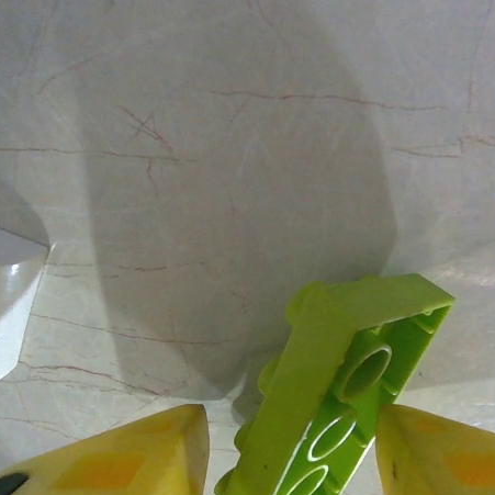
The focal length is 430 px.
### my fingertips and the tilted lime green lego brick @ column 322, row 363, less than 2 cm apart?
no

